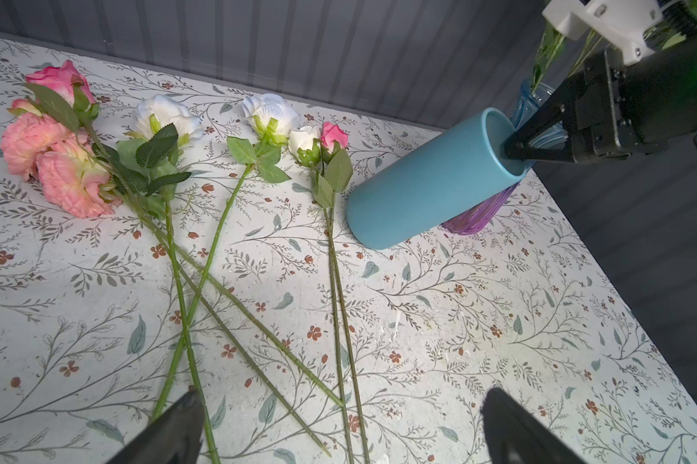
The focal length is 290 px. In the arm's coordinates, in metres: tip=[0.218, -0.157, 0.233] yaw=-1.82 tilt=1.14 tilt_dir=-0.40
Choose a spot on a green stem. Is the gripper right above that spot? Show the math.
Green stem: pixel (330, 223)
Spot straight below the gripper: (263, 450)
Gap right in the picture ≈ 0.056 m
Gap up in the picture ≈ 0.263 m
Picture right, in the arm's axes = (cos(yaw), sin(yaw)) = (cos(-1.82), sin(-1.82)) = (-0.247, -0.969)
Picture up, in the arm's axes = (-sin(yaw), cos(yaw)) = (0.969, -0.247)
Move = gap right × picture right + gap up × picture up = 0.056 × (-0.247, -0.969) + 0.263 × (0.969, -0.247) = (0.241, -0.119) m
Target = tip + move = (0.218, -0.157) + (0.241, -0.119) = (0.459, -0.276) m
Length of the move = √(0.241² + (-0.119)²) = 0.269 m
Lined up (within 0.02 m)? 0.269 ≥ 0.02, so no
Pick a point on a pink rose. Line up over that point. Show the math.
Pink rose: pixel (29, 136)
Spot straight below the gripper: (263, 450)
Gap right in the picture ≈ -0.276 m
Gap up in the picture ≈ 0.240 m
Picture right, in the arm's axes = (cos(yaw), sin(yaw)) = (cos(-1.82), sin(-1.82)) = (-0.247, -0.969)
Picture up, in the arm's axes = (-sin(yaw), cos(yaw)) = (0.969, -0.247)
Move = gap right × picture right + gap up × picture up = -0.276 × (-0.247, -0.969) + 0.240 × (0.969, -0.247) = (0.301, 0.208) m
Target = tip + move = (0.218, -0.157) + (0.301, 0.208) = (0.519, 0.051) m
Length of the move = √(0.301² + 0.208²) = 0.366 m
Lined up to begin with (within 0.02 m)? 0.366 ≥ 0.02, so no
